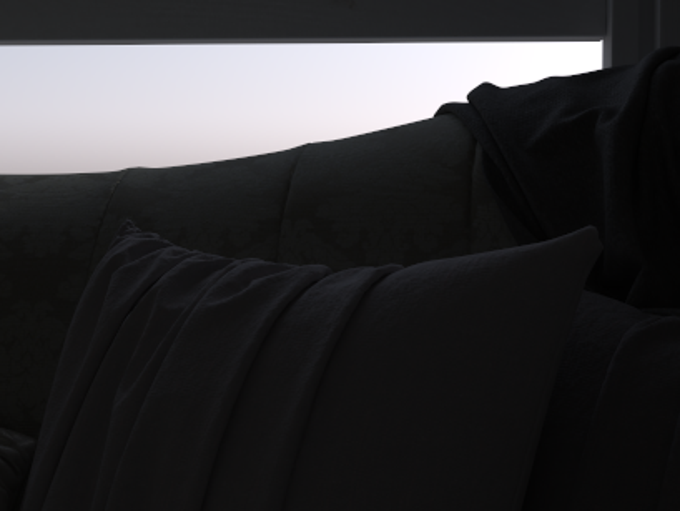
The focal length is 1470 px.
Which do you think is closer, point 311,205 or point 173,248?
point 173,248

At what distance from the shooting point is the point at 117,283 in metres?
1.40

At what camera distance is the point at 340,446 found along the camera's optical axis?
1166mm

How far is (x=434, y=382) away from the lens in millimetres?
1178

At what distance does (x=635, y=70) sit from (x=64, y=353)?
26.7 inches

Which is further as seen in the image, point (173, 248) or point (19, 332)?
point (19, 332)

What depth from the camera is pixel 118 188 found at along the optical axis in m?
1.68

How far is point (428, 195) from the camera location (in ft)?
5.17

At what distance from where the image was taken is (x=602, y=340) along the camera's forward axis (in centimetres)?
129

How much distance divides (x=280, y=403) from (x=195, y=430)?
0.25 ft

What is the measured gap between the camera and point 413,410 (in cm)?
117

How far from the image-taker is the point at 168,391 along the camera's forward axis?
1.25 meters

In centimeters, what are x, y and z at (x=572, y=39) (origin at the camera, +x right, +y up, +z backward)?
(34, 32, -220)

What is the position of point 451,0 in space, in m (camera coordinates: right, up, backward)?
(0.16, 0.37, -2.19)

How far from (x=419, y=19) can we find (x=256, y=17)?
9.5 inches

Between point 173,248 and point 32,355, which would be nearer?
point 173,248

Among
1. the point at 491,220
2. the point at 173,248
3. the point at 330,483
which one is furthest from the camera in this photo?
the point at 491,220

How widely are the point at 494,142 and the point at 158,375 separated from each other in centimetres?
51

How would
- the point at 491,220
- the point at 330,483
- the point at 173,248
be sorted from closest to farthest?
1. the point at 330,483
2. the point at 173,248
3. the point at 491,220

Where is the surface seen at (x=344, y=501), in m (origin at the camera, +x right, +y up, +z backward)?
(0.00, -0.19, -1.15)

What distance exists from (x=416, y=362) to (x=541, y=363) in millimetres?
105

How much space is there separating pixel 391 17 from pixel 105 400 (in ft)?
3.37

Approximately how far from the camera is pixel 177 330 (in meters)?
1.30
